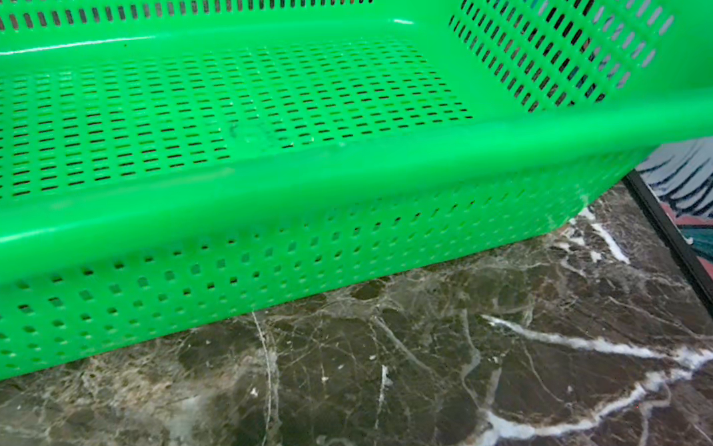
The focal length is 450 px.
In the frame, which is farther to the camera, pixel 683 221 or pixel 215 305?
pixel 683 221

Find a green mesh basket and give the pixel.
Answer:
[164,216]

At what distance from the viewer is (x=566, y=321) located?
0.696ft

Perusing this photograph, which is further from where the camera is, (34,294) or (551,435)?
(551,435)

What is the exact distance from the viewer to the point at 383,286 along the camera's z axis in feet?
0.668

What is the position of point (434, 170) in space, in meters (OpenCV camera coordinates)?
(0.017, -0.011, 0.109)

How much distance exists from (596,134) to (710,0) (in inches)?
5.28

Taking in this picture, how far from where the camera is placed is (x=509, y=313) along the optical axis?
8.19 inches

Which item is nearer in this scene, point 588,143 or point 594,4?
point 588,143

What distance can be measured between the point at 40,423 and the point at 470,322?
172 millimetres

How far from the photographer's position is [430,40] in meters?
0.342

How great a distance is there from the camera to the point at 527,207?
0.184m

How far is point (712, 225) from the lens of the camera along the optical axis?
0.322 meters

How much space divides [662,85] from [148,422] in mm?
252

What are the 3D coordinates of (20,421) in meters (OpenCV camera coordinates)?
(-0.116, 0.063, 0.137)

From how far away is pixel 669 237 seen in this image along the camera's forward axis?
0.266 m

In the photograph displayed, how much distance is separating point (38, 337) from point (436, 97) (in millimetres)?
249

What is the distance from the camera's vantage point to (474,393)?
7.04 inches
